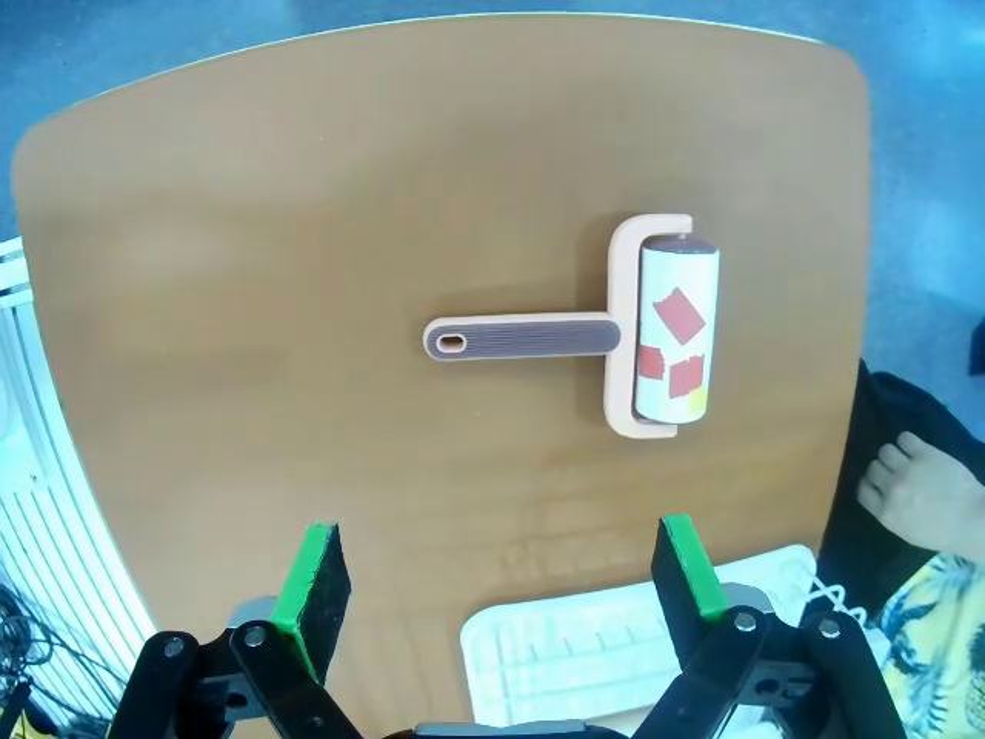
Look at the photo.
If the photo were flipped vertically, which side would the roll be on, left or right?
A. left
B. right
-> B
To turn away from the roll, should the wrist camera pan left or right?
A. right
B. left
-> B
